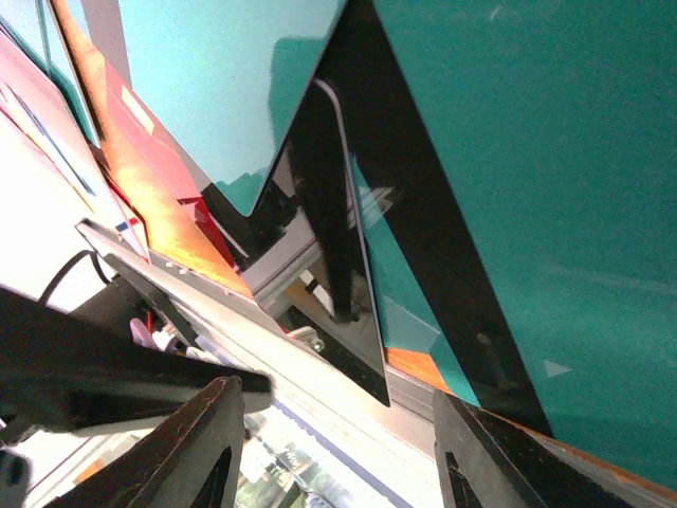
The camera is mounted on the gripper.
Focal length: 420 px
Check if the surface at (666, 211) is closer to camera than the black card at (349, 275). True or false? True.
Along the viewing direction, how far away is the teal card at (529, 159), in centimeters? 3.5 cm.
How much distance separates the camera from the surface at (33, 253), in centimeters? 59.7 cm.
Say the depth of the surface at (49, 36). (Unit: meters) 0.107 m.
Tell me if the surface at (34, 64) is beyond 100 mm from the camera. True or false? True.
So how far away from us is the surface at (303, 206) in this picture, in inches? 2.7 in.
